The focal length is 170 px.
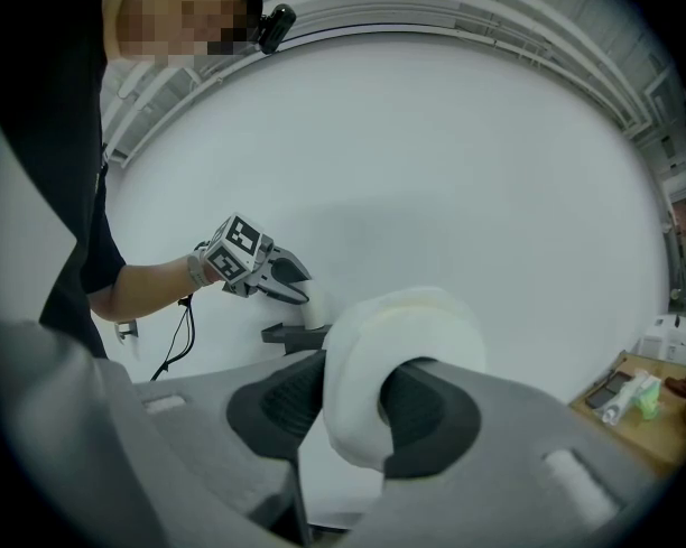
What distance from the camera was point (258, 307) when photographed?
0.407 m

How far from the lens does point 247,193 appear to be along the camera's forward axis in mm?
444

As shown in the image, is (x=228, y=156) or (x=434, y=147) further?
(x=228, y=156)

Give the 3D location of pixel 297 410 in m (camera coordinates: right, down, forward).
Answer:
(-0.024, 0.071, 0.073)

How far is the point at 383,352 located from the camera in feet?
0.269

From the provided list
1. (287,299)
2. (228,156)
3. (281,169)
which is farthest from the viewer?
(228,156)

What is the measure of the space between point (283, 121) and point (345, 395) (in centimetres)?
73.3

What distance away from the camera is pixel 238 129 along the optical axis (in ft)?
1.628

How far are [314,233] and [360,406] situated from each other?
36.5 centimetres

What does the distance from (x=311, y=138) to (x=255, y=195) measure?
0.782 feet

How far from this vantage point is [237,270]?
23.9 cm

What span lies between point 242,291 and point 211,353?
1.143 ft

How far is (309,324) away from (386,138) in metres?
0.513

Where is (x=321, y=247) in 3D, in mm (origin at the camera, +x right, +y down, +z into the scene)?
(-51, -62, 389)

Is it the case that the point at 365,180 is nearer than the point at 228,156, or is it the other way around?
the point at 365,180

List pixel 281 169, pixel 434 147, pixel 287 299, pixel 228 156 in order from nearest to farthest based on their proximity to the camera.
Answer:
pixel 287 299, pixel 434 147, pixel 281 169, pixel 228 156

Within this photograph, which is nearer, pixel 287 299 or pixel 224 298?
pixel 287 299

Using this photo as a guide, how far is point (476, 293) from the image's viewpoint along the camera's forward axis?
12.48 inches

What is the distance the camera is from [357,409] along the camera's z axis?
0.267 feet

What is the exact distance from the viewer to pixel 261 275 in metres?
0.280

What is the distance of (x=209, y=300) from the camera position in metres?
0.440

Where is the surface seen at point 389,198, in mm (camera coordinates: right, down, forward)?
(108, -176, 368)

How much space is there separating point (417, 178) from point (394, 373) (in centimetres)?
42.7
